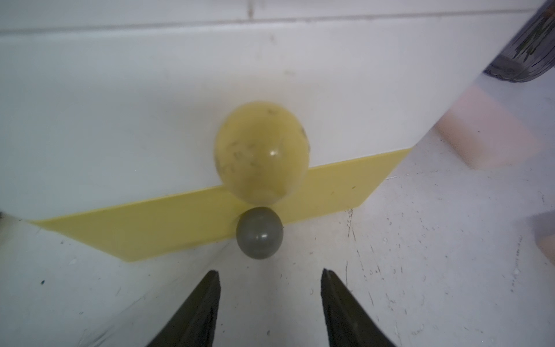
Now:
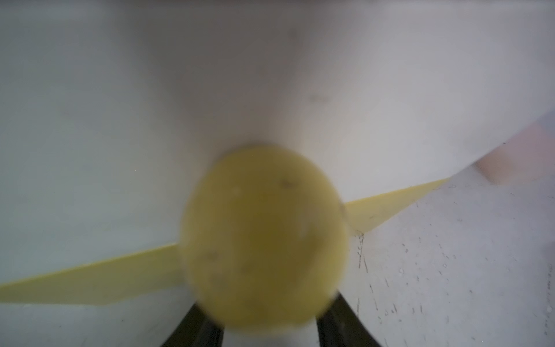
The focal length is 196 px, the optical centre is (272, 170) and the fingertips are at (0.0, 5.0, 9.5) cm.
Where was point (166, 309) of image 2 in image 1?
[184, 267]
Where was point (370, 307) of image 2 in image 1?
[356, 268]
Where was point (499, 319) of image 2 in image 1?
[470, 278]
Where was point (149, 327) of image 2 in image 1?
[171, 280]
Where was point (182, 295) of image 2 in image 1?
[198, 256]
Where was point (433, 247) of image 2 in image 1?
[414, 220]
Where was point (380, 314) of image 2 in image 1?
[365, 273]
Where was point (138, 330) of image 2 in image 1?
[162, 282]
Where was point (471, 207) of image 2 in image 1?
[450, 188]
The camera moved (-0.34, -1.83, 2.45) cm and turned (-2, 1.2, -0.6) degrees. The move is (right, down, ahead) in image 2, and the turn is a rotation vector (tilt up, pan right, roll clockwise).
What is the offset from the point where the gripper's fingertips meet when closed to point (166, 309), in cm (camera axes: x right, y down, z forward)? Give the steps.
Same point in image 1: (184, 267)
Lens distortion: small
With the camera's turn undone = (184, 267) rotated by (2, -1.2, 0.6) degrees = (180, 259)
Parallax in y = 259 − 309 = -50 px
Pixels from centre = 259 − 170 = 89 px
Depth = (focal length × move down − pixels from centre × move ahead) / parallax = (196 × (-1.83) − 89 × 2.45) / (-50) = (-358.68 − 218.05) / (-50) = -576.73 / (-50) = 11.5 cm
Right of the camera ≈ -6.3 cm
Down from the camera ≈ 7.7 cm
Offset = (right, down, depth) − fingertips = (-6.3, 7.7, 11.5) − (0.0, 5.0, 9.5) = (-6.3, 2.7, 2.0) cm
Is that point where the fingertips would close? no
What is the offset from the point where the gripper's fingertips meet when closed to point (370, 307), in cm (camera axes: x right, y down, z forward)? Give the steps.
Same point in image 1: (356, 268)
Lens distortion: small
With the camera's turn undone = (356, 268) rotated by (2, -1.2, 0.6) degrees = (349, 260)
Parallax in y = 260 − 307 = -47 px
Pixels from centre = 260 − 170 = 90 px
Depth = (focal length × move down − pixels from centre × move ahead) / parallax = (196 × (-1.83) − 90 × 2.45) / (-47) = (-358.68 − 220.5) / (-47) = -579.18 / (-47) = 12.3 cm
Right of the camera ≈ 6.1 cm
Down from the camera ≈ 8.1 cm
Offset = (right, down, depth) − fingertips = (6.1, 8.1, 12.3) − (0.0, 5.0, 9.5) = (6.1, 3.1, 2.8) cm
Is that point where the fingertips would close? no
